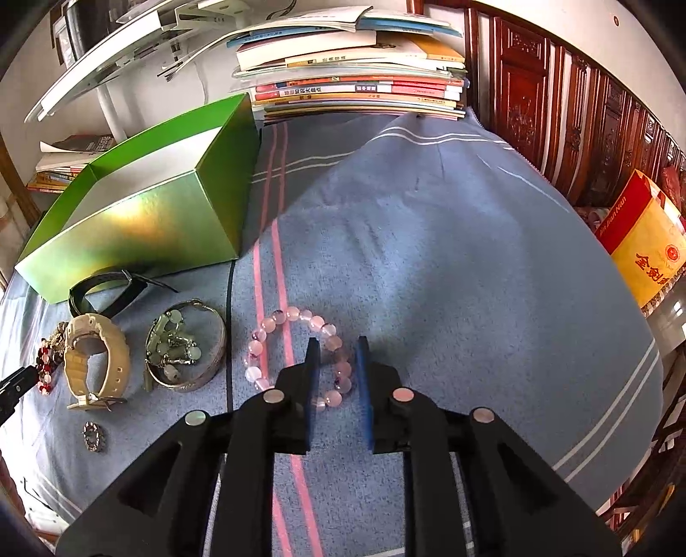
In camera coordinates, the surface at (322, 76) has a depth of 25.7 cm.
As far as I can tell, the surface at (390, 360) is 12.4 cm from the camera.
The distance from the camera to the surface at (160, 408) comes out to 11.3 cm.
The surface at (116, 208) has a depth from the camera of 11.3 cm.
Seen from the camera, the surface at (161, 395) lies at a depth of 11.7 cm.
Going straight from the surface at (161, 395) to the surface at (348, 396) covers 10.8 cm.
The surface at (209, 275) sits 16.8 cm from the camera.
